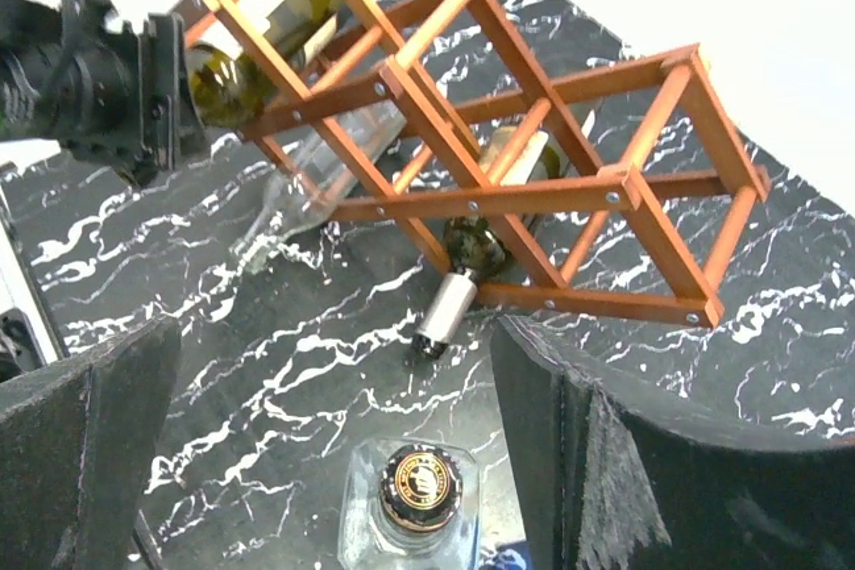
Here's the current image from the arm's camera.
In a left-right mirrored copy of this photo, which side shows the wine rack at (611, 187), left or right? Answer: left
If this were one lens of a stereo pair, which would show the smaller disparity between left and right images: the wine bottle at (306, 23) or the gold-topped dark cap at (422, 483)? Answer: the wine bottle
